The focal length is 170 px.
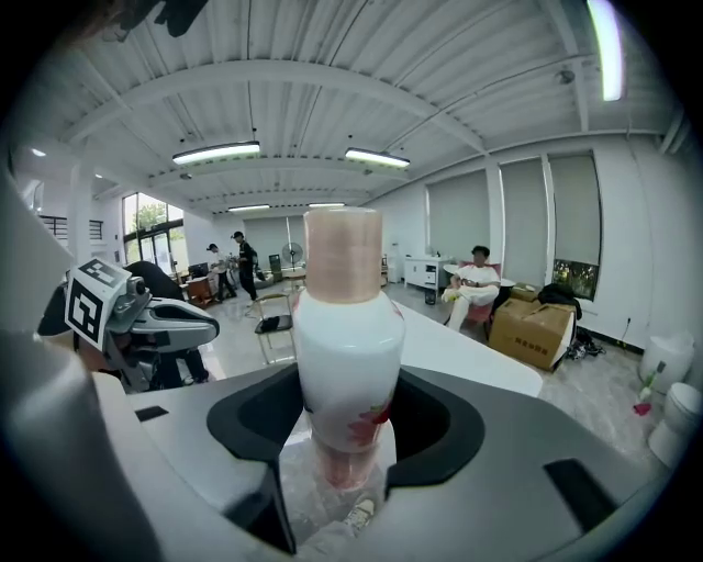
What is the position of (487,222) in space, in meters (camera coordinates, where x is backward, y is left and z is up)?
(-2.457, -2.480, 1.073)

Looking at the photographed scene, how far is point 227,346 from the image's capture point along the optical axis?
187.2 centimetres

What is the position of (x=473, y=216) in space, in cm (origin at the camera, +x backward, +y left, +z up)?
(-267.2, -236.1, 123.8)

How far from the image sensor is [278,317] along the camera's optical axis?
1752 mm

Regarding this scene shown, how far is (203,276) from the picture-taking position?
13.929 ft

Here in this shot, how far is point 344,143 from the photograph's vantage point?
222.6 centimetres

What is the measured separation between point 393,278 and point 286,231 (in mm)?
3764

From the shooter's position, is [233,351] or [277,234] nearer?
[233,351]

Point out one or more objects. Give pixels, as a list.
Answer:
- pale pink cap (344, 258)

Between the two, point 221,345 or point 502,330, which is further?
point 221,345

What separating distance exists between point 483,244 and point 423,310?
68.20 inches

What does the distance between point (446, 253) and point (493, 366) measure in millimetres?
3171

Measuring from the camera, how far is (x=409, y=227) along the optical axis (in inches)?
162.66

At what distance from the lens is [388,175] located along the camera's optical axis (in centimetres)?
324.3

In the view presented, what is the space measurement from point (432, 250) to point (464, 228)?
943 mm

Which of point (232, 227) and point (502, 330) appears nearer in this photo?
point (502, 330)

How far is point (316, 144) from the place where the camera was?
218.1cm

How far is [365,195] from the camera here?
4890 mm
